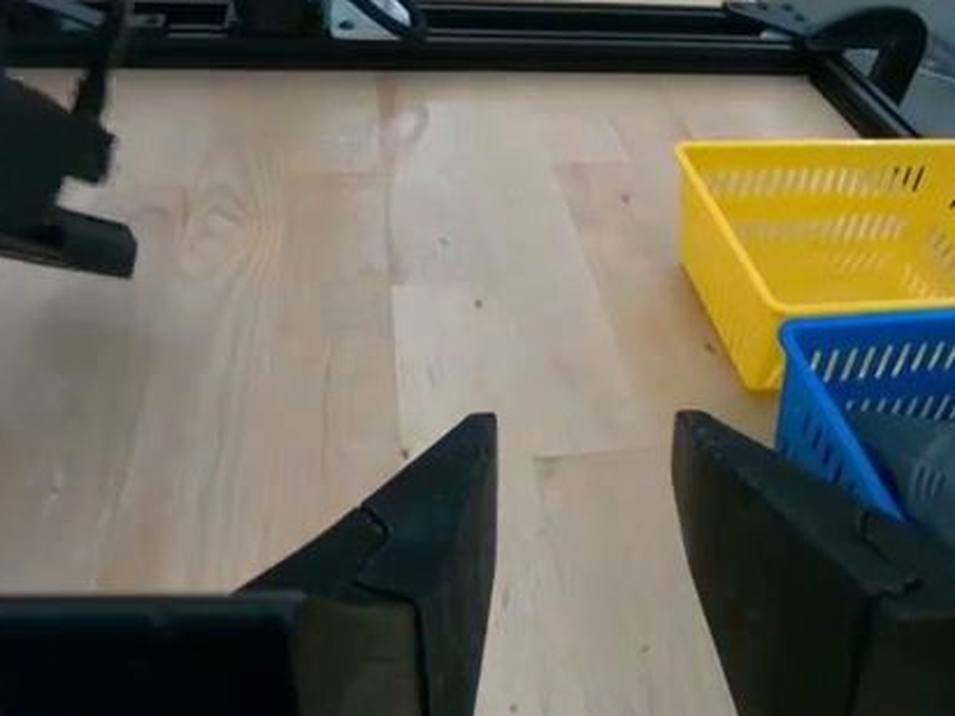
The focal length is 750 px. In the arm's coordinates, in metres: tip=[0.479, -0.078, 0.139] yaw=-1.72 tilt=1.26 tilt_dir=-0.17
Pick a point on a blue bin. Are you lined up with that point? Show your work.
Blue bin: at (937, 366)
Going straight down, the gripper lands: below the image
Gap right in the image ≈ 0.153 m
Gap up in the image ≈ 0.128 m
Image right, in the arm's axes = (cos(yaw), sin(yaw)) = (cos(-1.72), sin(-1.72)) = (-0.149, -0.989)
Image up, in the arm's axes = (-sin(yaw), cos(yaw)) = (0.989, -0.149)
Move = gap right × image right + gap up × image up = 0.153 × (-0.149, -0.989) + 0.128 × (0.989, -0.149) = (0.104, -0.170) m
Goal = tip + move = (0.479, -0.078) + (0.104, -0.170) = (0.583, -0.248) m
Distance to move = √(0.104² + (-0.170)²) = 0.199 m
Lined up (within 0.02 m)? 0.199 ≥ 0.02, so no
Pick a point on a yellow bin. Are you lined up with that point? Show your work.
Yellow bin: at (835, 226)
Going straight down, the gripper lands: below the image
Gap right in the image ≈ 0.157 m
Gap up in the image ≈ 0.243 m
Image right, in the arm's axes = (cos(yaw), sin(yaw)) = (cos(-1.72), sin(-1.72)) = (-0.149, -0.989)
Image up, in the arm's axes = (-sin(yaw), cos(yaw)) = (0.989, -0.149)
Move = gap right × image right + gap up × image up = 0.157 × (-0.149, -0.989) + 0.243 × (0.989, -0.149) = (0.217, -0.191) m
Goal = tip + move = (0.479, -0.078) + (0.217, -0.191) = (0.696, -0.269) m
Distance to move = √(0.217² + (-0.191)²) = 0.289 m
Lined up (within 0.02 m)? 0.289 ≥ 0.02, so no
